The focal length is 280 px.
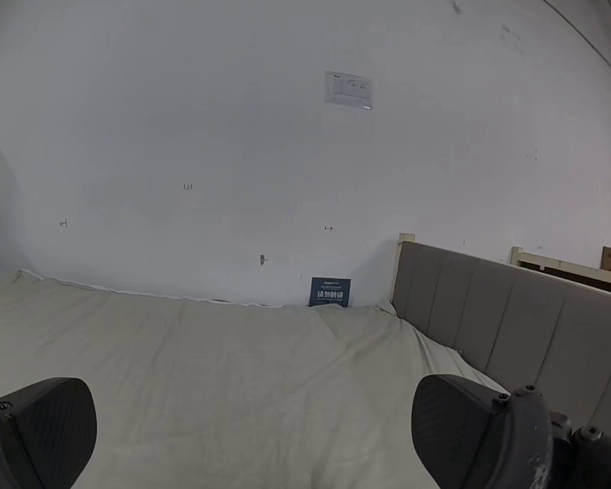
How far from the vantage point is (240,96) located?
109.3 cm

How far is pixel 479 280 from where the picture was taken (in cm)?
68.4

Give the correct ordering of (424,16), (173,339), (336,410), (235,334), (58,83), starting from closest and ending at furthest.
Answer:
(336,410)
(173,339)
(235,334)
(58,83)
(424,16)

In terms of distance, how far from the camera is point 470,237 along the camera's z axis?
135.5 centimetres

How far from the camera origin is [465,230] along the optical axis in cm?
134.4

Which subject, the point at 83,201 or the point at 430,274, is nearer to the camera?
the point at 430,274

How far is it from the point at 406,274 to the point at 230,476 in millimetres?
968

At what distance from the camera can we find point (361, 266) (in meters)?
1.269

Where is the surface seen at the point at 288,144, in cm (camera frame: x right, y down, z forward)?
(-6.3, -42.1, 115.5)

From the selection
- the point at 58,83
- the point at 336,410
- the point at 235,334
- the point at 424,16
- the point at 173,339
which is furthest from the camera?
the point at 424,16

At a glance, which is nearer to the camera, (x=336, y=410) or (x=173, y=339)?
(x=336, y=410)

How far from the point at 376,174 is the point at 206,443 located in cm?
117.1

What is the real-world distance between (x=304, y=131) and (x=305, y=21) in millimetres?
583

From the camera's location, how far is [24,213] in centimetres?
95.6

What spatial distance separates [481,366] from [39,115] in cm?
206.2

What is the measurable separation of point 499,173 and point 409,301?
979 millimetres

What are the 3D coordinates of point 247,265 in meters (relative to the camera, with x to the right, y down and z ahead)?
(-0.243, 0.091, 1.182)

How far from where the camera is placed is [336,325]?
3.187ft

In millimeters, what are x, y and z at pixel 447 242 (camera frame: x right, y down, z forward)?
(719, -9, 1333)

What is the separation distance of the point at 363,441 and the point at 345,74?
4.399 ft

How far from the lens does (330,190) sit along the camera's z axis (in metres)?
1.207

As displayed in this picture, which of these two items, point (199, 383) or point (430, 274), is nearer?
point (199, 383)

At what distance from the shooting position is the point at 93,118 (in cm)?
97.8
